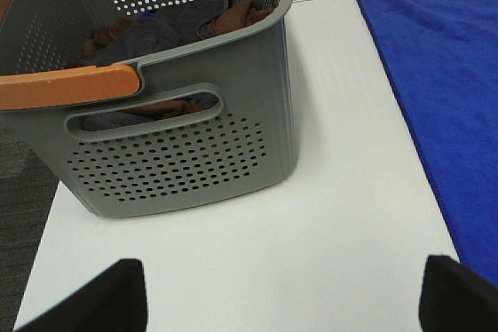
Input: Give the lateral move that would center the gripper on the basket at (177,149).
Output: 3.4 inches left
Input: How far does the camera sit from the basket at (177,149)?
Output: Approx. 14.9 inches
